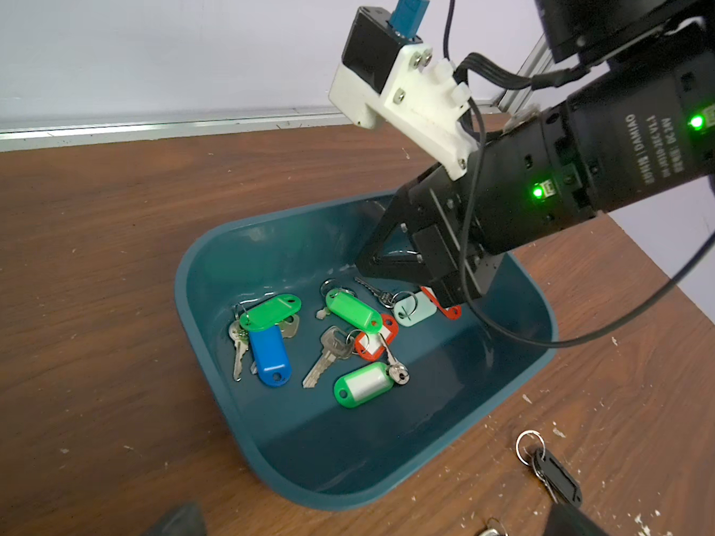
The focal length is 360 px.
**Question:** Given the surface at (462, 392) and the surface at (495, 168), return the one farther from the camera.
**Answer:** the surface at (462, 392)

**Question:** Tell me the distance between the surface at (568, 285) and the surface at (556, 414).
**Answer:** about 176 millimeters

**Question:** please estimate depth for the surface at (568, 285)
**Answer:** about 426 millimeters

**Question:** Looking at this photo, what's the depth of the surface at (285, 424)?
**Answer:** about 228 millimeters

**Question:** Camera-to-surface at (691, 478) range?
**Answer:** about 316 millimeters

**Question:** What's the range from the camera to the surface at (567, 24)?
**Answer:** about 145 millimeters

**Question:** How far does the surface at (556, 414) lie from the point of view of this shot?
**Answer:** about 305 millimeters

